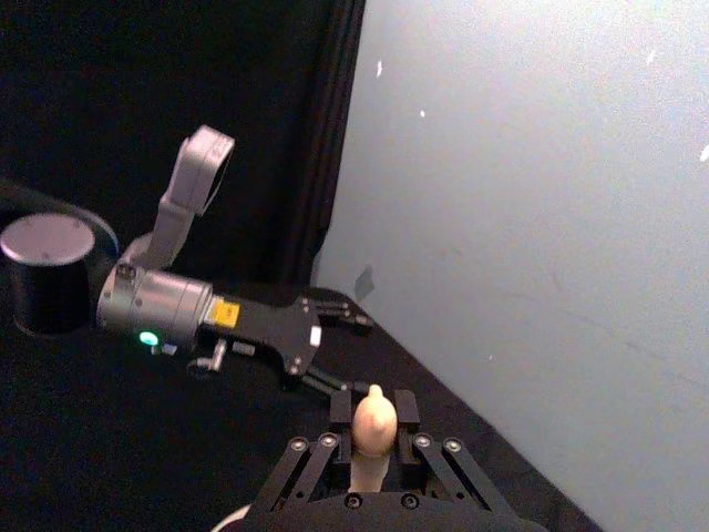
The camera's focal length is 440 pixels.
The camera is separated from the point at column 687, row 504 by 37 cm.
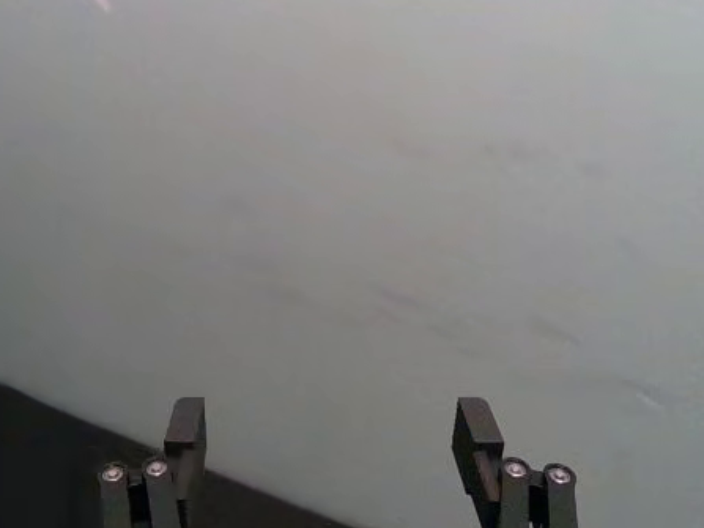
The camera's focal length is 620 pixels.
The camera is separated from the point at column 585, row 281 by 37 cm.
